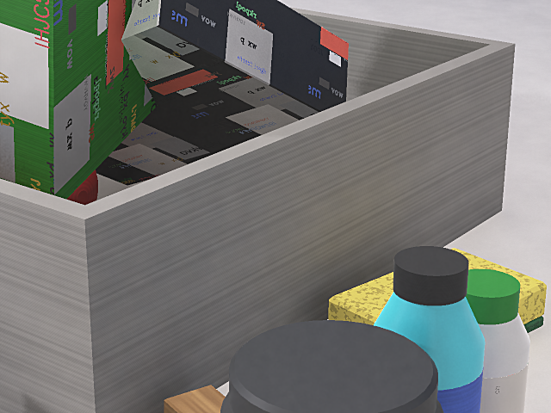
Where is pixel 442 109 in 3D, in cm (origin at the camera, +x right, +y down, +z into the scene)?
(10.3, -6.0, 74.2)

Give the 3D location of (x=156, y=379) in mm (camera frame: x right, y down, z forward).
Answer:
(-57, 82, 571)

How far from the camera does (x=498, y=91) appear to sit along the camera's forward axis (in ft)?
2.63

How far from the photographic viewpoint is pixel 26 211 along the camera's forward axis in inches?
20.83

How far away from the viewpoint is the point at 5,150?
2.095 feet

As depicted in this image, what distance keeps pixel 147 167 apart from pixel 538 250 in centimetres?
27.4

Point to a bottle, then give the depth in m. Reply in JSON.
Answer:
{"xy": [439, 321], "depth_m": 0.477}

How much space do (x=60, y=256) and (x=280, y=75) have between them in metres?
0.23

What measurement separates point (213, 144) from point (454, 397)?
0.35m

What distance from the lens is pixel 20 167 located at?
0.64 metres

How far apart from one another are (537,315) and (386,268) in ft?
0.33

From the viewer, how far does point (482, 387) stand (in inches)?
20.59

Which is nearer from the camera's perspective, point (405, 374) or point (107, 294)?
point (405, 374)

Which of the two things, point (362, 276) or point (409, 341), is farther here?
point (362, 276)

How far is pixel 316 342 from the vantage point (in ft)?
1.50

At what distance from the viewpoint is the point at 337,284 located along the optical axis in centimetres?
68.8

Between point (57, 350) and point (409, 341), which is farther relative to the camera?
point (57, 350)

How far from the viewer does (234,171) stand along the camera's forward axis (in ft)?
1.92
